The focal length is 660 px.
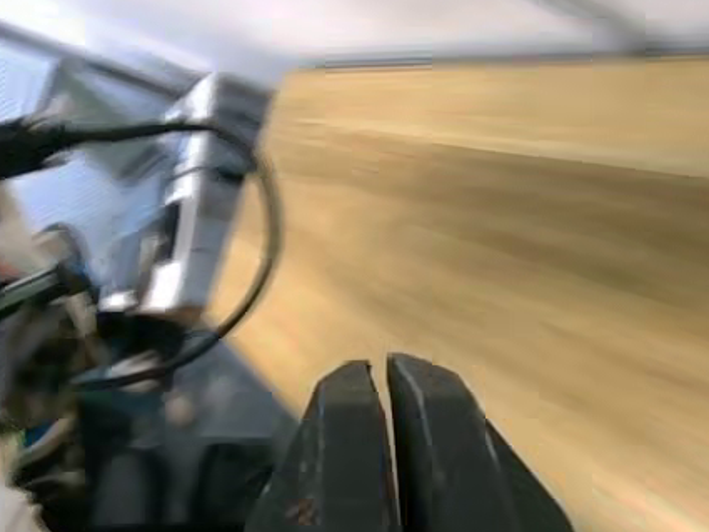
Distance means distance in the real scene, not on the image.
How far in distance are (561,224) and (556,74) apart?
0.091m

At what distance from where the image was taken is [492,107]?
414mm

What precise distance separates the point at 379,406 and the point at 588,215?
0.951 ft

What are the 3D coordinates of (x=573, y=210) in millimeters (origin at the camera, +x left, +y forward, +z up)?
(-114, 347, 28)

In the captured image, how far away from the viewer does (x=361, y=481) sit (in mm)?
65

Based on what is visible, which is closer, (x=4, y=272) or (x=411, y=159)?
(x=4, y=272)

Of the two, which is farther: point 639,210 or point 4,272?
point 639,210

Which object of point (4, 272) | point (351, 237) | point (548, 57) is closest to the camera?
point (4, 272)

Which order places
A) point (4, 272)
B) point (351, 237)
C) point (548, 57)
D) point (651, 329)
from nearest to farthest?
point (4, 272) < point (651, 329) < point (548, 57) < point (351, 237)

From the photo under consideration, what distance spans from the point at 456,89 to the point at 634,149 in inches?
5.99

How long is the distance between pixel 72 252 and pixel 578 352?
9.38 inches

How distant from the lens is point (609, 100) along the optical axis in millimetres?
346

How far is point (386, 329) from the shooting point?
1.470 ft

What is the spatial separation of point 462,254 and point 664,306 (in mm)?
134

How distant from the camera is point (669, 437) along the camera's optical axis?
277mm

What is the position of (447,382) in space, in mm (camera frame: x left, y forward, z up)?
(-12, 83, -15)

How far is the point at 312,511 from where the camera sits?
6.3 centimetres

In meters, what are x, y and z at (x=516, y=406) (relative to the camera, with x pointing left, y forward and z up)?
(-0.086, 0.346, -0.075)

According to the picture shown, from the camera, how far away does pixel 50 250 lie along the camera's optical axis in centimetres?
24.5

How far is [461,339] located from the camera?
38.9 cm

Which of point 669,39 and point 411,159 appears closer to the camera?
point 669,39

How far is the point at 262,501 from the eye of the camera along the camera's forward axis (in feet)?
0.228
